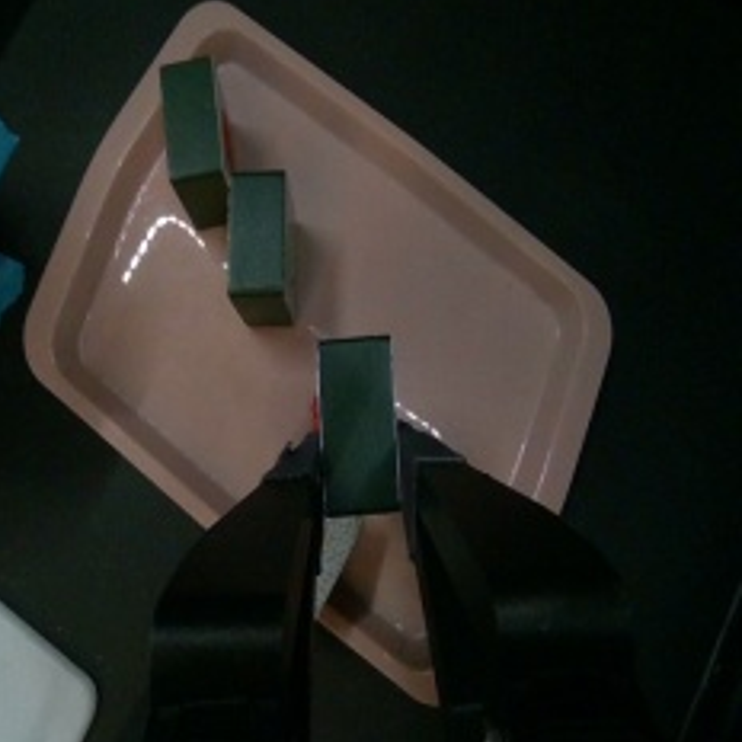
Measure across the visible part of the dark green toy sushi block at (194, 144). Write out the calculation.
True span: about 2.1 cm
Endpoints: (168, 147), (225, 141)
Span in the image = sqrt((225 - 168)^2 + (147 - 141)^2) = 57 px
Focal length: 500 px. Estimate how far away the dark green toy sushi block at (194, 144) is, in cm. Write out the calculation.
Distance from the camera = focal length * true span / span in the image = 500 * 2.1 / 57 = 18.4 cm
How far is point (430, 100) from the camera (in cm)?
23.2
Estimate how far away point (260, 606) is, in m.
0.073
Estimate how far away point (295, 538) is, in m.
0.089
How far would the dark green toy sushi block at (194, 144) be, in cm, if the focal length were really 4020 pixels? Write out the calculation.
Distance from the camera = focal length * true span / span in the image = 4020 * 2.1 / 57 = 148.1 cm
